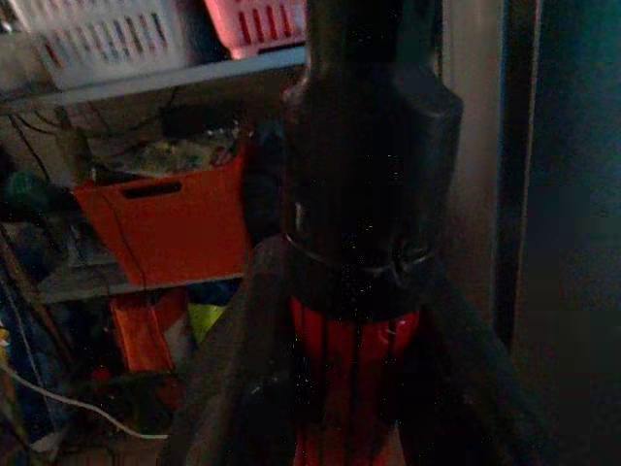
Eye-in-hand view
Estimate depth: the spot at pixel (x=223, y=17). 52.9 cm
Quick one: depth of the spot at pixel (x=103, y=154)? 94.2 cm
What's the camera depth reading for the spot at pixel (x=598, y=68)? 35.3 cm
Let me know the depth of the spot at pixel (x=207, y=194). 62.0 cm
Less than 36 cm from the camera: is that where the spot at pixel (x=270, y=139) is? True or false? False
